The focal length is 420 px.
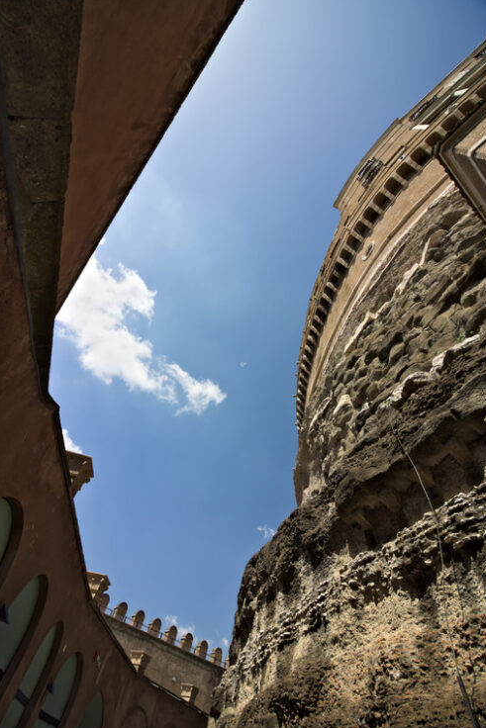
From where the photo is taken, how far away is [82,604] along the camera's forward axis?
8.21 meters

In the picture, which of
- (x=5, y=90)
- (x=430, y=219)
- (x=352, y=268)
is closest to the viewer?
(x=5, y=90)

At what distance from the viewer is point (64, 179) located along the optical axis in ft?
8.26

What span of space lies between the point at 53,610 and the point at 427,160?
504 inches

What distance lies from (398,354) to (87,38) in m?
5.63

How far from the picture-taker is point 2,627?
6.00 metres

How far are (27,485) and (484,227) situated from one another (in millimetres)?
7484

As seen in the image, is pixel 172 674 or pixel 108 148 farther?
pixel 172 674

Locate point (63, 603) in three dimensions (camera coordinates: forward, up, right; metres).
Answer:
(7.35, -4.17, -3.11)

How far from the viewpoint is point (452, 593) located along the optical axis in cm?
372

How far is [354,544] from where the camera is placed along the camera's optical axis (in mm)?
5139

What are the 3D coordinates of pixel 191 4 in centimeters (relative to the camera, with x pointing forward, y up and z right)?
(260, 220, -31)

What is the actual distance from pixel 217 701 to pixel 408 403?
653cm

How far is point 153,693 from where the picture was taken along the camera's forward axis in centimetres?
1338

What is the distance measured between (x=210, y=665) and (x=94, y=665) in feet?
53.2

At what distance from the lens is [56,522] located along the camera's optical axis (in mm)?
6331

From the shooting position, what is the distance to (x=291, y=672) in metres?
5.21

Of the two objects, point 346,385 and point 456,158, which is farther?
point 346,385

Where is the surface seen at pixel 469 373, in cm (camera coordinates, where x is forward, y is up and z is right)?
(455, -10, 244)

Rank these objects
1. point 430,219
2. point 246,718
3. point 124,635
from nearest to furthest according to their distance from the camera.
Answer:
point 246,718, point 430,219, point 124,635

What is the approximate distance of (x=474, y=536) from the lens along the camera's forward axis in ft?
12.1

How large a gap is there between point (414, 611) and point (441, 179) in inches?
355

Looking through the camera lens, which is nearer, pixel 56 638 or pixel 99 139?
pixel 99 139
